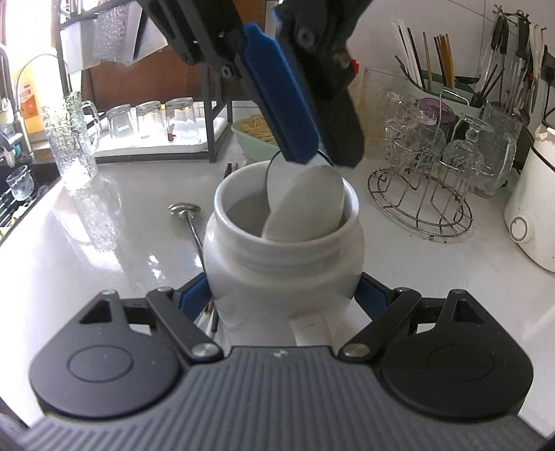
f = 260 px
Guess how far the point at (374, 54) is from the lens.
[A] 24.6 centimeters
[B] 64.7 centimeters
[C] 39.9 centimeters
[C] 39.9 centimeters
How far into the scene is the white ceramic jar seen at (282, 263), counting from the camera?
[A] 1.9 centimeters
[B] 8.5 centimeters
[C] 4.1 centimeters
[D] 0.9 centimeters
[B] 8.5 centimeters
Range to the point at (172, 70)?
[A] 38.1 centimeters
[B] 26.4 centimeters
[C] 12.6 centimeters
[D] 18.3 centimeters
[A] 38.1 centimeters
